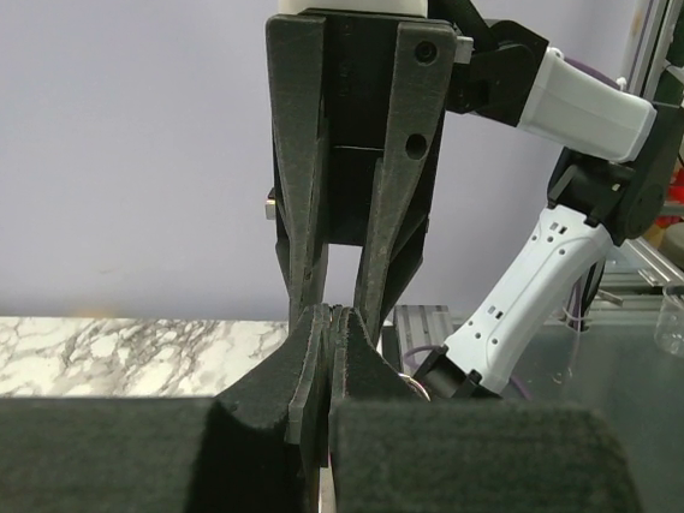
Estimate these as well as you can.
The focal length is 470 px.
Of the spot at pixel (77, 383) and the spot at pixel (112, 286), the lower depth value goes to the spot at pixel (77, 383).
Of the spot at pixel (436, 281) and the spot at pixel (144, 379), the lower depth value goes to the spot at pixel (144, 379).
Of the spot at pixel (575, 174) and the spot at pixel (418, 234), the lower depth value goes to the spot at pixel (418, 234).
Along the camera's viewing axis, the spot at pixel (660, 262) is nine hundred forty-nine millimetres out.
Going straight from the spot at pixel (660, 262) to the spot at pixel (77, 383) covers one thousand eighty-four millimetres.
